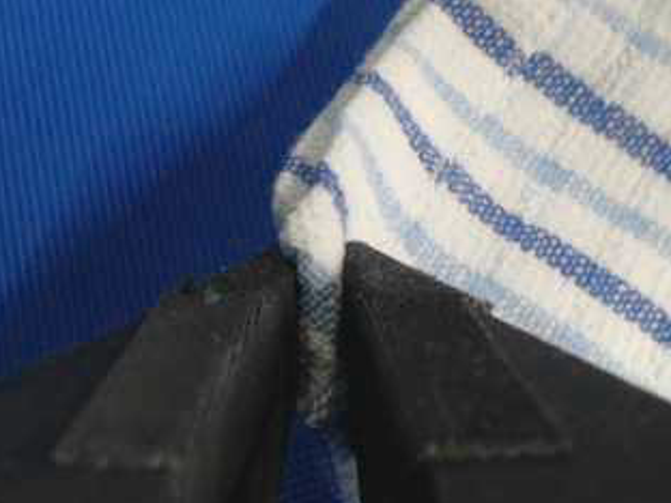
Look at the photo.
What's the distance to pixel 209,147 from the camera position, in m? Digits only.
0.204
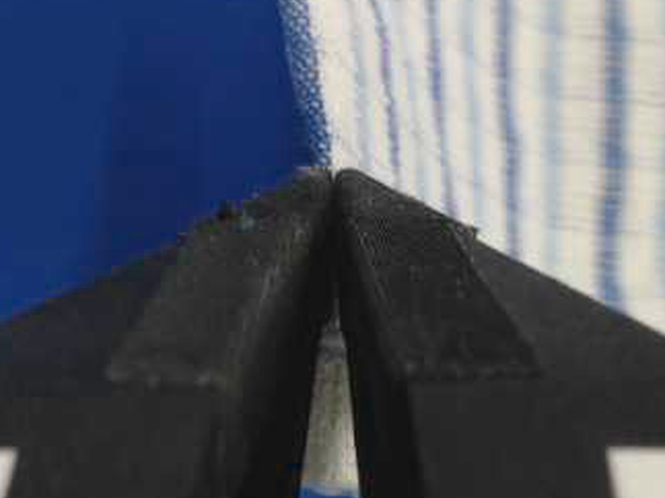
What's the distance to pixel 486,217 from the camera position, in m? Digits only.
0.256
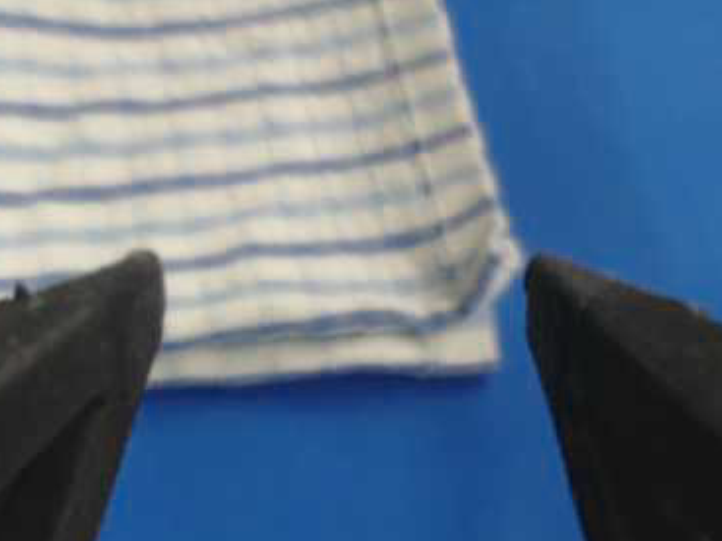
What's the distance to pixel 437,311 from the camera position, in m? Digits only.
0.336
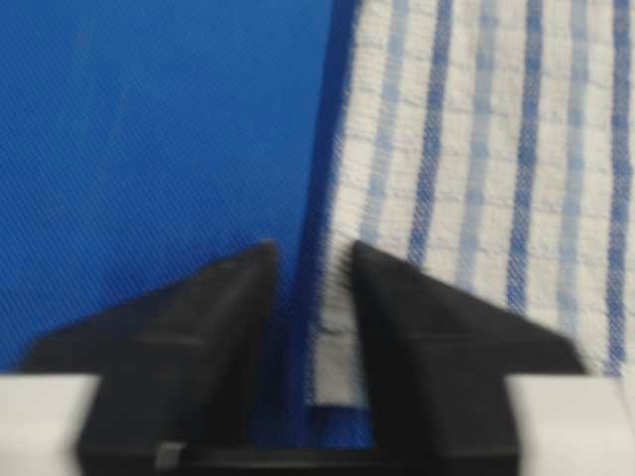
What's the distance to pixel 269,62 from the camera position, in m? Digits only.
0.173
